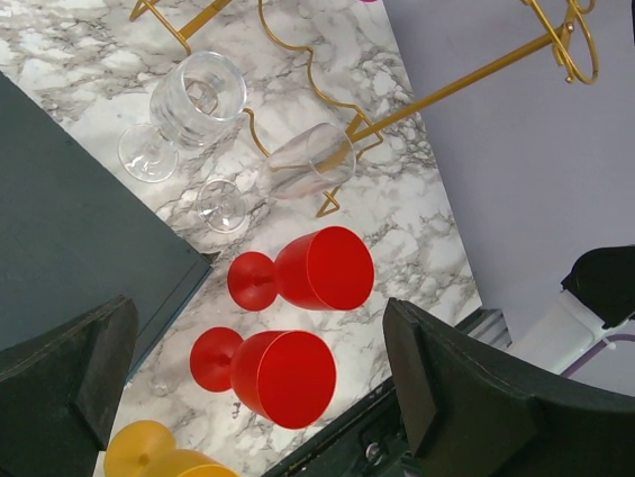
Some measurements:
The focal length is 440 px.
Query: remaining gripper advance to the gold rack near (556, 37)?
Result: 10.9 in
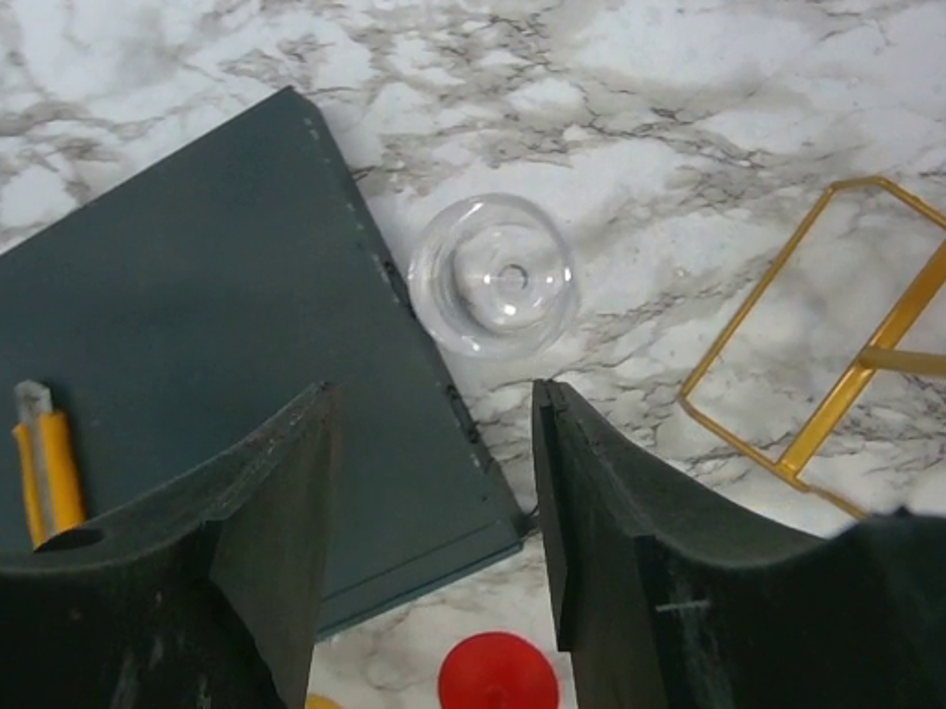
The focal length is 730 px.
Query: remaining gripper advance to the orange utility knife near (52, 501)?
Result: 4.0 in
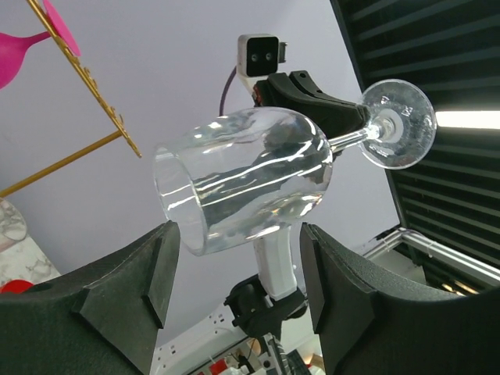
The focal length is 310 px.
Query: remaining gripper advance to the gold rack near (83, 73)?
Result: 11.6 in
